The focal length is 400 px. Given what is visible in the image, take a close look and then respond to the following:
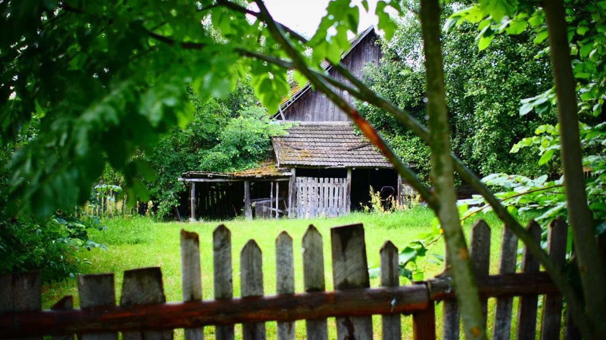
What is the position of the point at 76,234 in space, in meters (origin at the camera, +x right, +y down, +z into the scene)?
(-3.05, 0.87, 5.45)

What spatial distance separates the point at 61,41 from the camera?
155 cm

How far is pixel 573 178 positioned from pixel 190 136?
19.3 metres

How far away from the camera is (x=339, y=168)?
17109mm

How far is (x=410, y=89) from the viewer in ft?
54.5

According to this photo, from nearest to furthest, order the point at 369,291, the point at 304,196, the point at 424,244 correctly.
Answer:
the point at 369,291 < the point at 424,244 < the point at 304,196

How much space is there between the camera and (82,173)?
92 cm

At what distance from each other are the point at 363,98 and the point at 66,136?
2.60ft

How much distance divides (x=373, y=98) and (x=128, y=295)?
4.09 feet

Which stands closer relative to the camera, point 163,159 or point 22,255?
point 22,255

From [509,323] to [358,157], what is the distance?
15466 millimetres

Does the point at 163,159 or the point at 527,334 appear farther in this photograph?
the point at 163,159

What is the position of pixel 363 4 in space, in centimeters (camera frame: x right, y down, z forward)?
(24, -65, 158)

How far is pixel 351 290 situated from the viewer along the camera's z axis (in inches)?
67.1

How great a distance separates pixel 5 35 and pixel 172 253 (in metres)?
7.26

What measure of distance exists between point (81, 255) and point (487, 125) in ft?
39.3

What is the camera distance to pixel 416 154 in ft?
52.6

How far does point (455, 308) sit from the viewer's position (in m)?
1.84

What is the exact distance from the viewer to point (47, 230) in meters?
4.55

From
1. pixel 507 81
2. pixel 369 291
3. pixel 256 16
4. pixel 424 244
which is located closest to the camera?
pixel 256 16

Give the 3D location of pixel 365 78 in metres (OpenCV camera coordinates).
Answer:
(2.95, -4.34, 19.20)

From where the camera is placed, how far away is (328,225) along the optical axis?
11.1m

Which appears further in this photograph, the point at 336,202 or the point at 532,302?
the point at 336,202
